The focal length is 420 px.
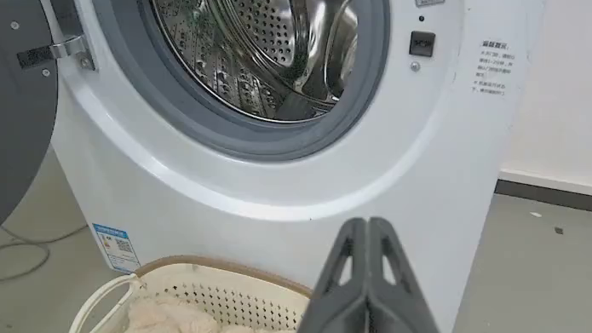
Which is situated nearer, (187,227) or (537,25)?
(537,25)

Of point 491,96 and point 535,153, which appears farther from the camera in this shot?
point 535,153

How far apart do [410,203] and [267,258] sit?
0.243 metres

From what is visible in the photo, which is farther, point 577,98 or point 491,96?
point 577,98

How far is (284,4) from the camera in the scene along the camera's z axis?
832mm

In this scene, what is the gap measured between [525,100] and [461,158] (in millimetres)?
536

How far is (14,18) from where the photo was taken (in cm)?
48.9

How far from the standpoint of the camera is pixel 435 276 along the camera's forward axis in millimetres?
510

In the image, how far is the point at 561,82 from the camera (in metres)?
0.788

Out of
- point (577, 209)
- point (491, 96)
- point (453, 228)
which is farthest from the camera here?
point (577, 209)

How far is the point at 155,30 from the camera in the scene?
0.577m

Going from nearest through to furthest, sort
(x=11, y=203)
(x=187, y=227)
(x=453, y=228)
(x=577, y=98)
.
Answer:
(x=453, y=228)
(x=11, y=203)
(x=187, y=227)
(x=577, y=98)

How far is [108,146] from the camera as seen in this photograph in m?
0.612

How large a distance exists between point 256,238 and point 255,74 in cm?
41.6

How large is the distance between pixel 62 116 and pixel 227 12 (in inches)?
15.91

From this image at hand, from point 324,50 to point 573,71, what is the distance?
0.493m

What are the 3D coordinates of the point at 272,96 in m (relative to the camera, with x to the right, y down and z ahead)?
(-0.047, -0.140, 0.884)

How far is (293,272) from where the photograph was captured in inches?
23.81

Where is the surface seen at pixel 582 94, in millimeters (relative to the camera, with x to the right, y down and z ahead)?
(573, -150, 779)

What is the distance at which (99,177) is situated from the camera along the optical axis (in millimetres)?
658

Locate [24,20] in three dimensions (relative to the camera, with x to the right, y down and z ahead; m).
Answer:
(-0.287, -0.154, 0.497)

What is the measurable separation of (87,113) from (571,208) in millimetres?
983

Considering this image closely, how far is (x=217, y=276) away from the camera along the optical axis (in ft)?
2.062
